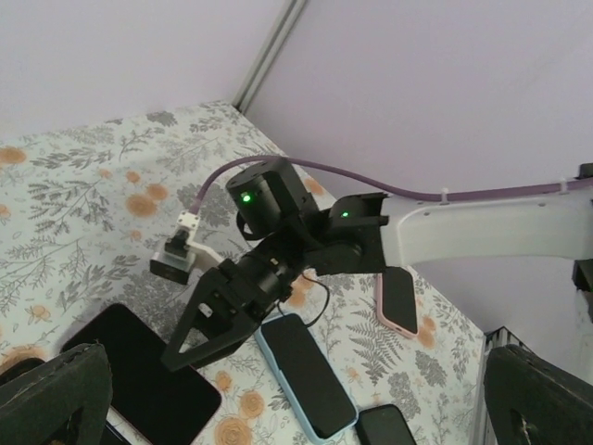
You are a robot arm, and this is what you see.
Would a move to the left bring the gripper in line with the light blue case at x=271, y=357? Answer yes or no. yes
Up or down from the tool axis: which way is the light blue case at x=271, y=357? down
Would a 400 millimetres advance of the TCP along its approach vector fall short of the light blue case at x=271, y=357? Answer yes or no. no
